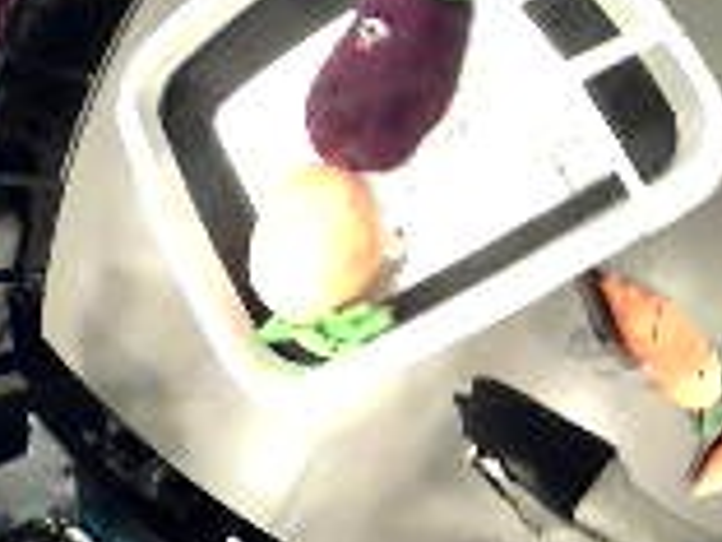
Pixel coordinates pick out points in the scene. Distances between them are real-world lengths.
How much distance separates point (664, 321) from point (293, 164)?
34.3 cm

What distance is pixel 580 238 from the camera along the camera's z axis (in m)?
0.166

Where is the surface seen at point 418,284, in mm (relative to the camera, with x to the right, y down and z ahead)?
(47, 11, 280)

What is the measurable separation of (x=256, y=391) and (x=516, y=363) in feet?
0.735

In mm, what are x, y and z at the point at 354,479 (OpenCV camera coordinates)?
(-9, 224, 339)

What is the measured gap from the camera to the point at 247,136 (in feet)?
1.076

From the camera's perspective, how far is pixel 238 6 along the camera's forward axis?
24.2cm

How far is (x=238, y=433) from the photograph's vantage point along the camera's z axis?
37.4cm

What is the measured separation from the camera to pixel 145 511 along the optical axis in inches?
15.47

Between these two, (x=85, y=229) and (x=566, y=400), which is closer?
(x=566, y=400)

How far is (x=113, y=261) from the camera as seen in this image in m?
0.420

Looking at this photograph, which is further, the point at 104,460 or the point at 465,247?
the point at 104,460

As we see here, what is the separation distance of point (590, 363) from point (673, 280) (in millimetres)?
114

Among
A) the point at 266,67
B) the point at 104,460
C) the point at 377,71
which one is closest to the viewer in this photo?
the point at 377,71

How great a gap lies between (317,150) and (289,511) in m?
0.398

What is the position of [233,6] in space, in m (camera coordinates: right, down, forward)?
(-0.106, -0.220, 0.240)

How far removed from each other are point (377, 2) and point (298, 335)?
213 millimetres

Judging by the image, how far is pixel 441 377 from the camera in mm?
313

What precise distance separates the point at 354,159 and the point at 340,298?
8.7 cm

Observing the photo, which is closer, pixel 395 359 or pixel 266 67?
pixel 395 359

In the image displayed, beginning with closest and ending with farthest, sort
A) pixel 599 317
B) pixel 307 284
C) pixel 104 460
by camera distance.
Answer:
pixel 307 284, pixel 599 317, pixel 104 460

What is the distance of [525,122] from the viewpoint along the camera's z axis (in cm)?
24.0

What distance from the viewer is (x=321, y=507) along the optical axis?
1.151 feet
